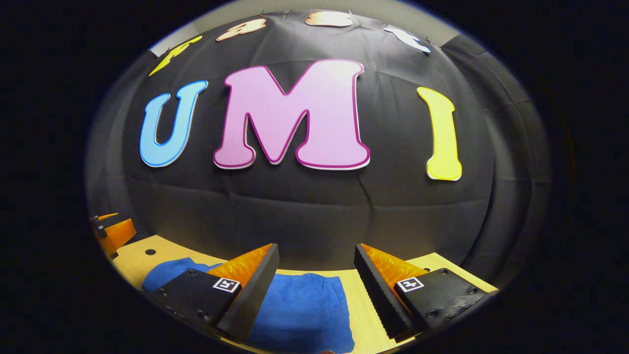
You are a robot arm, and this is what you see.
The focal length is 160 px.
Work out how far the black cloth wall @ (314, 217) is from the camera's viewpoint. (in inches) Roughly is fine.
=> It's about 12 in away.
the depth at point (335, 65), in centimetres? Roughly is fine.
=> Its depth is about 27 cm.
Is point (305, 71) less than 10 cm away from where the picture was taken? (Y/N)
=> N
